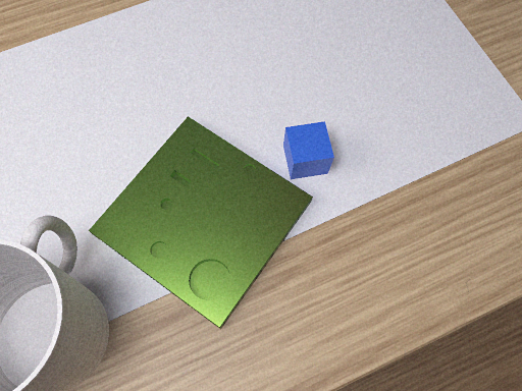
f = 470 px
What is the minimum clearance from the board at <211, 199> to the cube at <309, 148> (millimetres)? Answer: 7 millimetres
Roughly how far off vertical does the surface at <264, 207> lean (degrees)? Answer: 90°
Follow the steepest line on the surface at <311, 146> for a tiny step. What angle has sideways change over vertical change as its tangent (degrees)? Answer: 90°
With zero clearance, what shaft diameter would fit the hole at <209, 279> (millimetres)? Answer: 32 millimetres
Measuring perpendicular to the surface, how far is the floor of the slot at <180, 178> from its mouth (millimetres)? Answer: 8 millimetres
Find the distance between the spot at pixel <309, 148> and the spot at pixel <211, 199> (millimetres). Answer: 89 millimetres
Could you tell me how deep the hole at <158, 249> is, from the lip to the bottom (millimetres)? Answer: 4 millimetres
